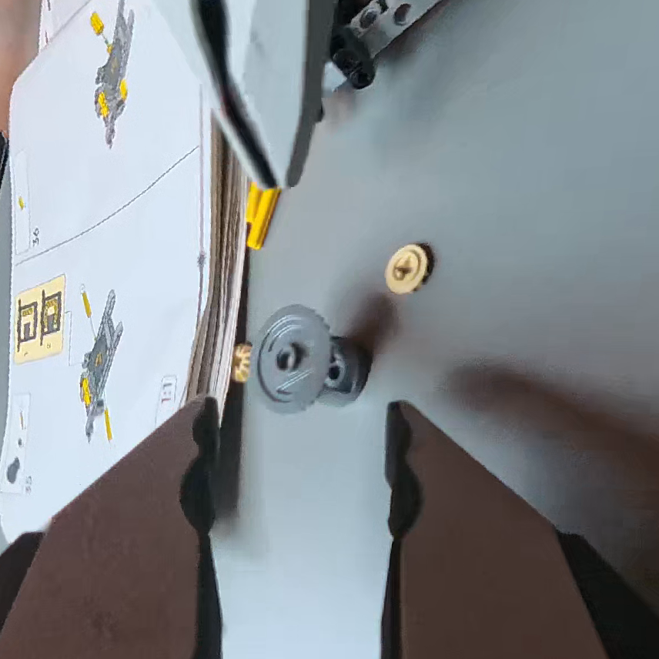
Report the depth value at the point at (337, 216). I'd estimate 0.200m.
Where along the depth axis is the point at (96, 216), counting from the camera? The depth is 0.302m.
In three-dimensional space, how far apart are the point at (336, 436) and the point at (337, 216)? approx 0.067m
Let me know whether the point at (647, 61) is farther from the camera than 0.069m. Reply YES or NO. YES
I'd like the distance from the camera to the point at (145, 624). I'd estimate 0.071m.
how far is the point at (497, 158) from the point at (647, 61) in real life About 0.034m, straight-line.
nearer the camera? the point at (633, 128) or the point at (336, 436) That would be the point at (633, 128).
